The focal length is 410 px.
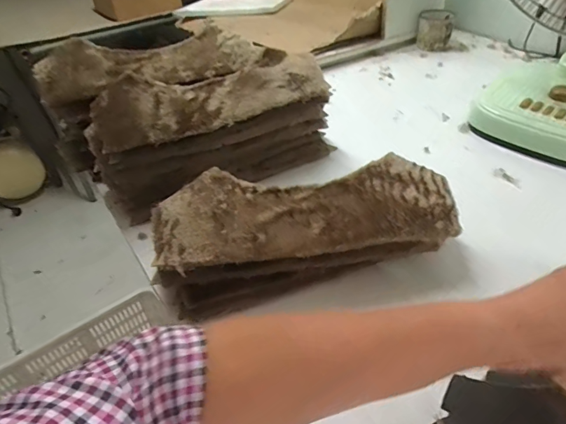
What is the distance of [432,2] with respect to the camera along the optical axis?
102.9cm

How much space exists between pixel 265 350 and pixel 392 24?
3.199ft

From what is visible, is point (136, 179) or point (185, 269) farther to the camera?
point (136, 179)

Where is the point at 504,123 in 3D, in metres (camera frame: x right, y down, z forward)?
(0.358, -0.143, 0.666)

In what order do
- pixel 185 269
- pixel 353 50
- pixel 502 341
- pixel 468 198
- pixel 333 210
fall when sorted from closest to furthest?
pixel 502 341
pixel 185 269
pixel 333 210
pixel 468 198
pixel 353 50

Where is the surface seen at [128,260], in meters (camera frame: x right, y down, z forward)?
(-0.528, 0.166, 1.410)

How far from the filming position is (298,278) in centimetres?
47.9

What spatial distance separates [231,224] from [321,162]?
0.895 ft

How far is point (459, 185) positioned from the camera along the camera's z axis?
67.1 centimetres

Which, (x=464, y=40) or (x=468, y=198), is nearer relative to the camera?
(x=468, y=198)

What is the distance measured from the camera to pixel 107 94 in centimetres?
63.1

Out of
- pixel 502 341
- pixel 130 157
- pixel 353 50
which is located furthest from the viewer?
pixel 353 50

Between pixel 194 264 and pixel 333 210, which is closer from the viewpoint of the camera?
pixel 194 264

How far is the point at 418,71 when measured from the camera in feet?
3.092

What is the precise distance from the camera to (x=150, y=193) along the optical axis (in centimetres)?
59.8

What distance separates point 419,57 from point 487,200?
48.9cm

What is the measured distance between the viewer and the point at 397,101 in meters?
0.841

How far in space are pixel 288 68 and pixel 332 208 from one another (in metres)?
0.290

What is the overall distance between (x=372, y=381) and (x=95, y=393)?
16.8 cm

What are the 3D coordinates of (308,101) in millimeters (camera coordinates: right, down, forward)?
(40, -171, 640)

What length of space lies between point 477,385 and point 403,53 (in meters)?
0.896

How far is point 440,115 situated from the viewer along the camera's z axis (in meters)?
0.783

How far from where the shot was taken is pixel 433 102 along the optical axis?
0.825 m
